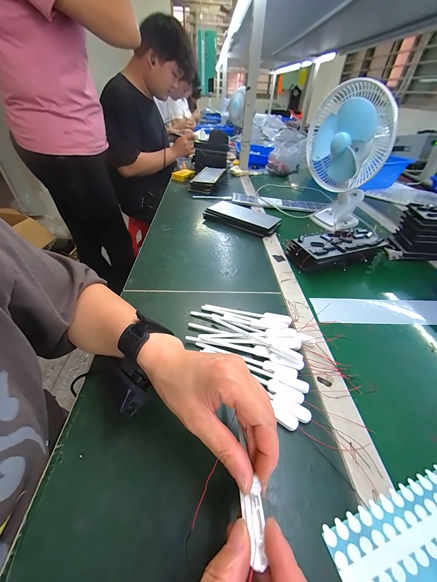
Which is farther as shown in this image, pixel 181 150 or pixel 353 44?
pixel 353 44

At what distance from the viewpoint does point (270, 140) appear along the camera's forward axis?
1.66 m

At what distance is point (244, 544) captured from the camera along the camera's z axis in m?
0.14

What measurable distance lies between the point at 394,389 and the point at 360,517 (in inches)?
6.41

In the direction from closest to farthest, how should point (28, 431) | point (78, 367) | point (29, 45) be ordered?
point (28, 431)
point (29, 45)
point (78, 367)

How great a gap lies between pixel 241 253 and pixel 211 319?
0.23 metres

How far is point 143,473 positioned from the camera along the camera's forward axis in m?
0.23

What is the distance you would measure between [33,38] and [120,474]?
0.97 m

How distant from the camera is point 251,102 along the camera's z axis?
899mm

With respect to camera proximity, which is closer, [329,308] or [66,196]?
[329,308]

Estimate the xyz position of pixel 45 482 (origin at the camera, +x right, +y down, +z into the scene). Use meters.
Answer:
(-0.164, 0.182, 0.216)

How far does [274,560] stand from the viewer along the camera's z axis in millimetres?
129

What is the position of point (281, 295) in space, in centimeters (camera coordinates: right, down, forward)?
(12.0, 0.9, 43.1)

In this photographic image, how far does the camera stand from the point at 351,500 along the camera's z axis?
0.22 metres

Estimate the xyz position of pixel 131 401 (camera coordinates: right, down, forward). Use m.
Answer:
(-0.088, 0.110, 0.229)

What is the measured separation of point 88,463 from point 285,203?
2.530ft

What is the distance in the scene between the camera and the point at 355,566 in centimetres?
18.6

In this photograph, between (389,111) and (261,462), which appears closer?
(261,462)

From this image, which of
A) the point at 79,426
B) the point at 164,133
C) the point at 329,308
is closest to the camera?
the point at 79,426

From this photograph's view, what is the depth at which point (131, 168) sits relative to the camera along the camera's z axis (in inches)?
41.81

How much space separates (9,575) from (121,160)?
1.24 m

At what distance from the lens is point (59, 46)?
0.61 meters

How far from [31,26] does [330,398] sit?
1037 mm
